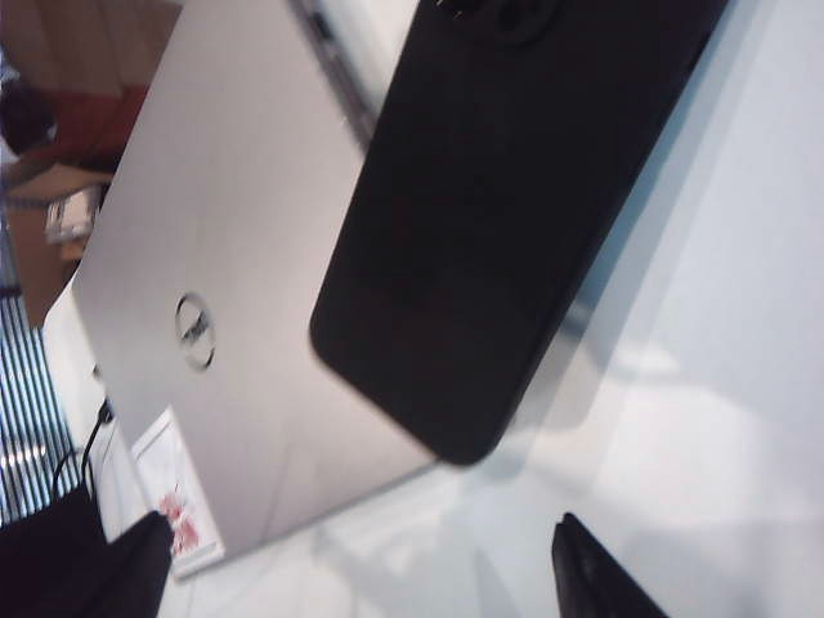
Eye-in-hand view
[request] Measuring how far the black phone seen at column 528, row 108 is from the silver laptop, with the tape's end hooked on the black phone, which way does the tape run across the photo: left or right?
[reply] left
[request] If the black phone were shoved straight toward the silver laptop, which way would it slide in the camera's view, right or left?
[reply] left
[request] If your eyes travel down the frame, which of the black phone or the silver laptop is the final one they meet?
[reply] the silver laptop
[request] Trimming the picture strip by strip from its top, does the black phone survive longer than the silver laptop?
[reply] no
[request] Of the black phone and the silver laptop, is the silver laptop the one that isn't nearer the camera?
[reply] yes
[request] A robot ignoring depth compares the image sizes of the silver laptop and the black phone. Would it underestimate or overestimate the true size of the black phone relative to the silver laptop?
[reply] overestimate
